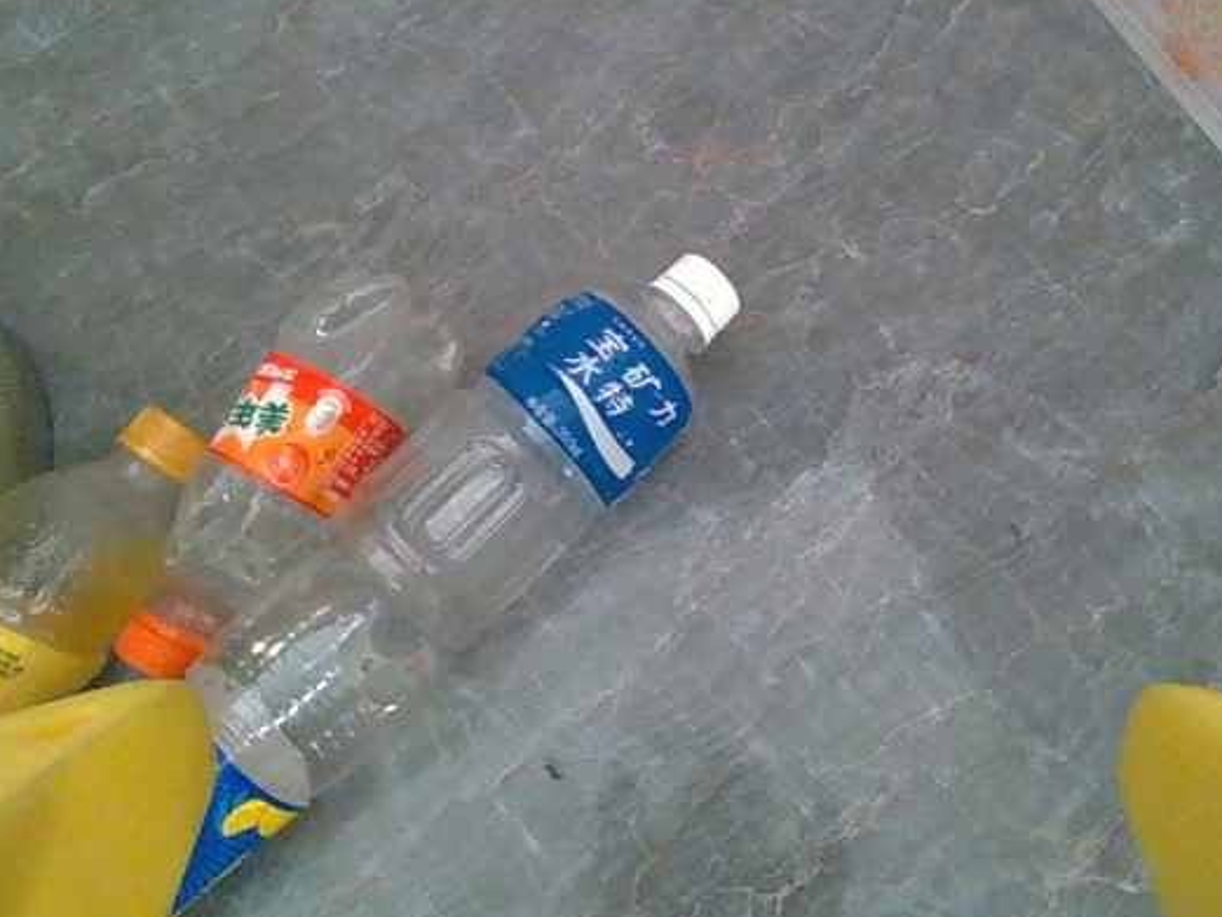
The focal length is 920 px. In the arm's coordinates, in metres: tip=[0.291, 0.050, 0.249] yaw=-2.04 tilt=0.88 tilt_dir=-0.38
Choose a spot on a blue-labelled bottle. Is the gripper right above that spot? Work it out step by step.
Blue-labelled bottle: pixel (585, 402)
Going straight down, the gripper lands at: (737, 775)
Offset right in the image ≈ -0.044 m
Offset up in the image ≈ 0.112 m
Image right, in the arm's axes = (cos(yaw), sin(yaw)) = (cos(-2.04), sin(-2.04)) = (-0.452, -0.892)
Image up, in the arm's axes = (-sin(yaw), cos(yaw)) = (0.892, -0.452)
Move = offset right * image right + offset up * image up = -0.044 * (-0.452, -0.892) + 0.112 * (0.892, -0.452) = (0.120, -0.011) m
New position = tip + move = (0.291, 0.050) + (0.120, -0.011) = (0.411, 0.039) m
Length of the move = sqrt(0.120^2 + (-0.011)^2) = 0.121 m
Lined up (within 0.02 m)? 0.121 >= 0.02, so no
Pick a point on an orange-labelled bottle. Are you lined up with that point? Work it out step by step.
Orange-labelled bottle: pixel (303, 439)
Going straight down, the gripper lands at: (737, 775)
Offset right in the image ≈ -0.140 m
Offset up in the image ≈ 0.103 m
Image right, in the arm's axes = (cos(yaw), sin(yaw)) = (cos(-2.04), sin(-2.04)) = (-0.452, -0.892)
Image up, in the arm's axes = (-sin(yaw), cos(yaw)) = (0.892, -0.452)
Move = offset right * image right + offset up * image up = -0.140 * (-0.452, -0.892) + 0.103 * (0.892, -0.452) = (0.155, 0.078) m
New position = tip + move = (0.291, 0.050) + (0.155, 0.078) = (0.446, 0.128) m
Length of the move = sqrt(0.155^2 + 0.078^2) = 0.174 m
Lined up (within 0.02 m)? 0.174 >= 0.02, so no
